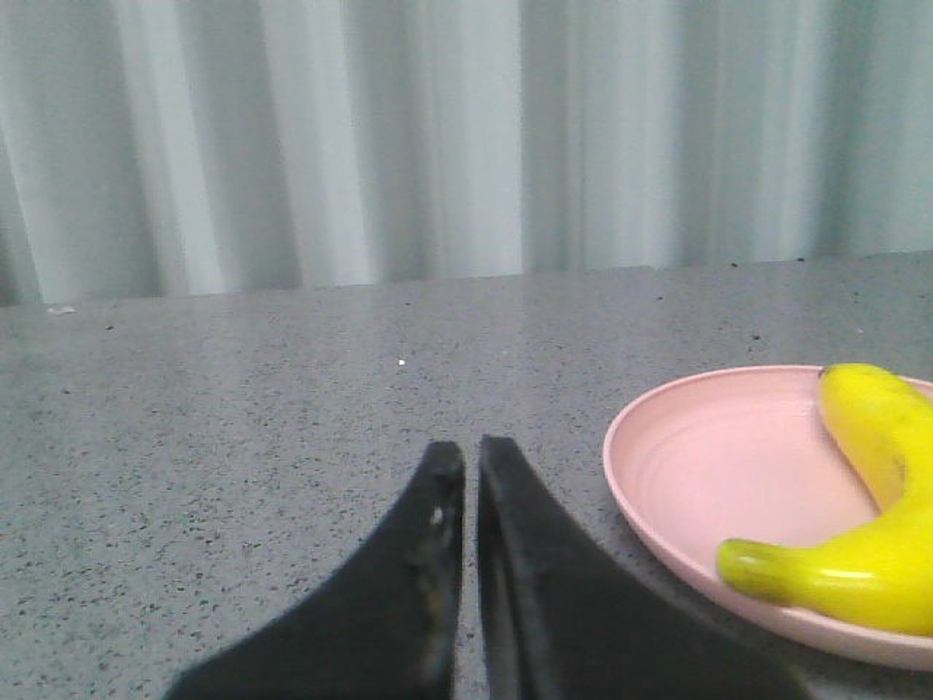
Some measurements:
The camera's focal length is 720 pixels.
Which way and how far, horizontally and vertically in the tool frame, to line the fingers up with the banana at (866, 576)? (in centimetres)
12.5 right, 8.1 down
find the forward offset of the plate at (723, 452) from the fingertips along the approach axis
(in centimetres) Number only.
22.2
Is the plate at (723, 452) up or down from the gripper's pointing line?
down
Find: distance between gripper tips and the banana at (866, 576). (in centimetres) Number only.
17.1
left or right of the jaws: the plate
right
